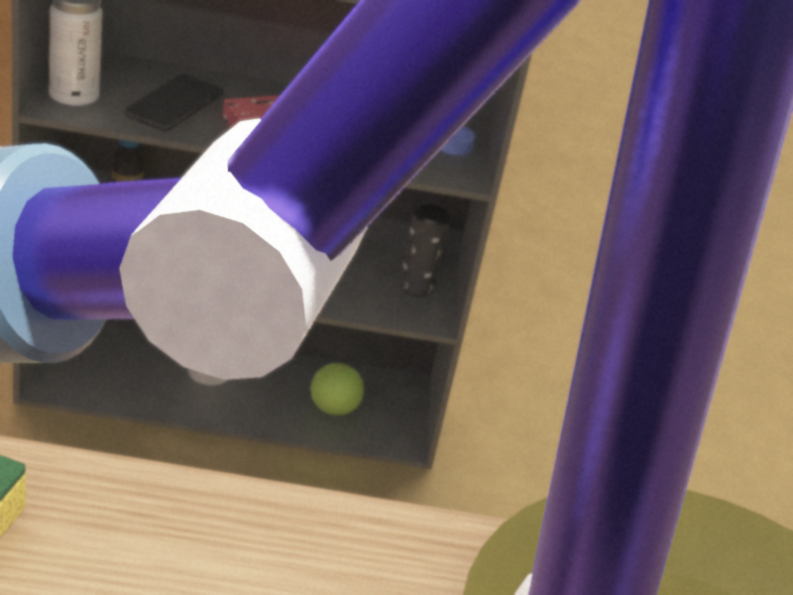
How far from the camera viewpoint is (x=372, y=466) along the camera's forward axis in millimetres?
2026

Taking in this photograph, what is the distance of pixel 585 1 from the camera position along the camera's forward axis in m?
3.728

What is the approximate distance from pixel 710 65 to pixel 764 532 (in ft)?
1.761

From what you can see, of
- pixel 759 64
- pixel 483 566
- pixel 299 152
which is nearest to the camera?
pixel 759 64

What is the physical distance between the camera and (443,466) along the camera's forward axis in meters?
2.053

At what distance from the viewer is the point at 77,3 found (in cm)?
168.9

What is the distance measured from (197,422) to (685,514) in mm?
1316

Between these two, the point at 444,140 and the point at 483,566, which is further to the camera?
the point at 483,566

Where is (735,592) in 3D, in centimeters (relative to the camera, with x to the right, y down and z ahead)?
(19.8, 17.2, 77.6)

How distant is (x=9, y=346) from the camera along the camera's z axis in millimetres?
397

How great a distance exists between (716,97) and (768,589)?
521 millimetres

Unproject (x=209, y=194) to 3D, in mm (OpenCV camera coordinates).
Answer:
(-49, -27, 351)

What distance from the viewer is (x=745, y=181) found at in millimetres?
339

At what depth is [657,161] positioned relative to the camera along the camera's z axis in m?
0.341

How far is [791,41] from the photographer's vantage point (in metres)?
0.320

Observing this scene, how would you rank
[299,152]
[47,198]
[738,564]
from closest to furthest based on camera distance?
[299,152]
[47,198]
[738,564]

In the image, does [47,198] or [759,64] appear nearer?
[759,64]

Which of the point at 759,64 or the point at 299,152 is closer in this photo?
the point at 759,64

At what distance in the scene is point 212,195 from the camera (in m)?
0.350

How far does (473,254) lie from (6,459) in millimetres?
1188

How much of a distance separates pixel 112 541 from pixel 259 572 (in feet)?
0.273

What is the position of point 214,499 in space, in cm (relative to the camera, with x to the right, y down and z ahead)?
(-10.6, 11.8, 77.5)

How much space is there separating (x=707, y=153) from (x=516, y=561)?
1.498 ft
